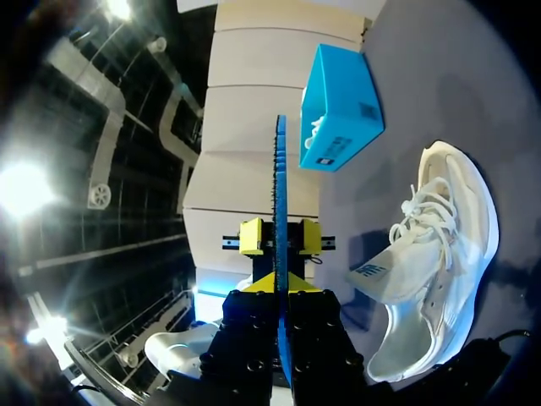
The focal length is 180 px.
Input: Say whether the spot at <370, 177> sits closer to the lens than the insole at <279, 187> does.
Output: No.
Input: Please give distance of the spot at <308, 156> from the insole at <279, 187>. A rough figure will do. Reply in plain English.
Output: The insole at <279, 187> lies at a distance from the spot at <308, 156> of about 47 centimeters.
Input: Guess how far the spot at <277, 101> is from the lens. A rough figure will do. Reply in plain English.
Output: From the lens, the spot at <277, 101> is about 172 centimeters away.
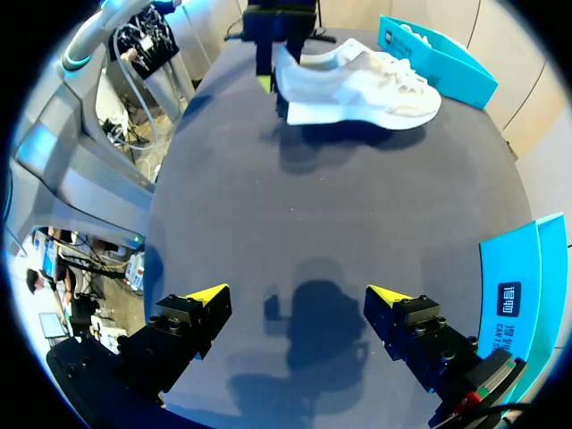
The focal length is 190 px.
Input: Please give distance of the counter at <357, 205> from the spot at <435, 313>. A rough figure will do. Reply in plain English.
Output: The spot at <435, 313> lies at a distance from the counter at <357, 205> of about 22 centimeters.
Input: Guess how far the spot at <429, 153> is from the lens. A rough figure will do. Reply in plain English.
Output: From the lens, the spot at <429, 153> is about 28 centimeters away.
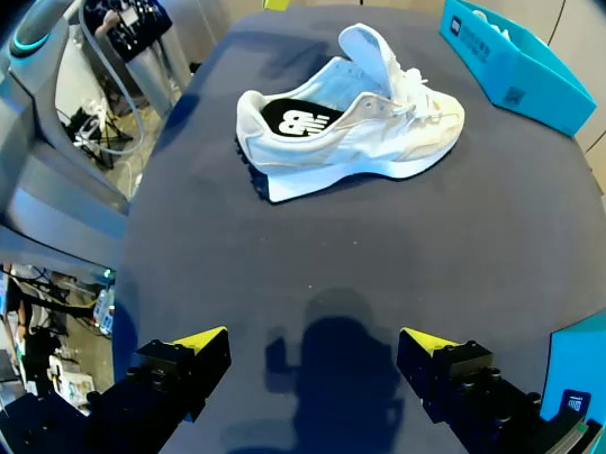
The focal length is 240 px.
Input: Please give distance of the spot at <354, 223> from the shoe at <355, 127>. A rough figure will do. Reply in plain English.
Output: The shoe at <355, 127> lies at a distance from the spot at <354, 223> of about 11 centimeters.
Input: Guess how far the spot at <111, 236> is from the lens. A rough figure will do. Reply in plain English.
Output: From the lens, the spot at <111, 236> is about 52 centimeters away.
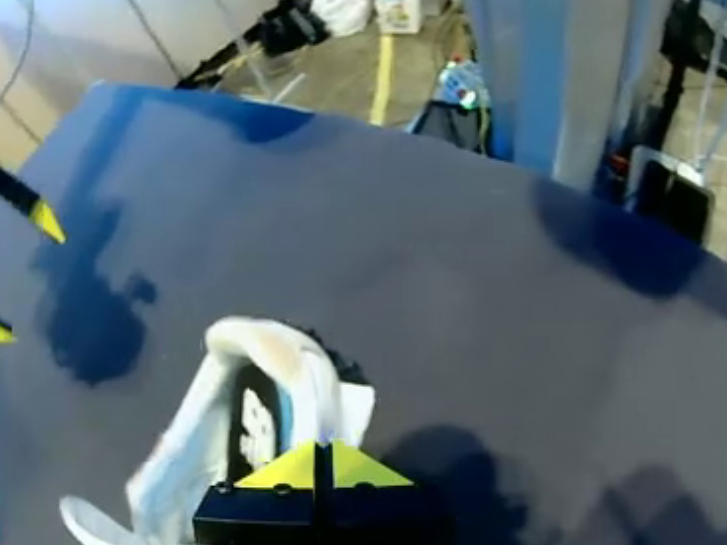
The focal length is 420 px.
Input: Please give distance of the spot at <210, 474> from the shoe at <240, 411>. A rough figure will do. Reply in plain English.
Output: The shoe at <240, 411> lies at a distance from the spot at <210, 474> of about 5 centimeters.
Input: Guess how far the shoe at <240, 411> is from the lens. A rough figure will do. Reply in plain English.
Output: From the lens, the shoe at <240, 411> is about 23 centimeters away.
